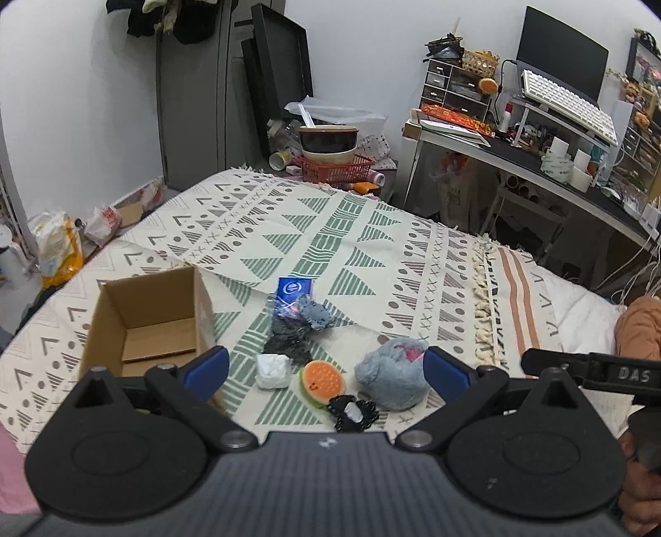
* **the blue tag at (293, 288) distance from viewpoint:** 449 mm
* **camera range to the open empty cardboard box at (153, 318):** 418 mm
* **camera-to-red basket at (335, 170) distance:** 787 mm
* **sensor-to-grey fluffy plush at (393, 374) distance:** 337 mm
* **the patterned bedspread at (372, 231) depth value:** 642 mm
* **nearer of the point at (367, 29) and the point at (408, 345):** the point at (408, 345)
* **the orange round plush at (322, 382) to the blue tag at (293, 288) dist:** 153 mm
